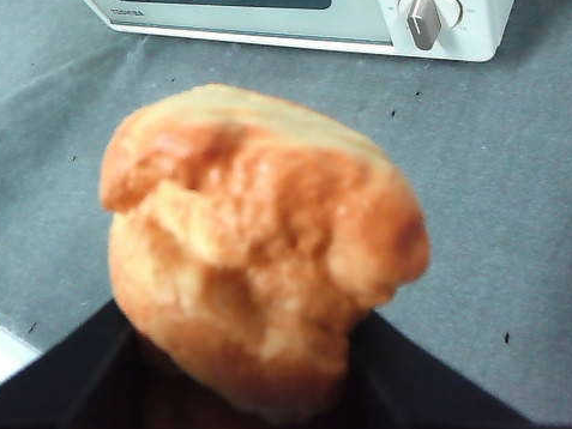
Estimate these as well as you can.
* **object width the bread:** 4.8 cm
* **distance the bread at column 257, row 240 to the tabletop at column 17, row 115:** 57.7 cm
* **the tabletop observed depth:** 59.9 cm
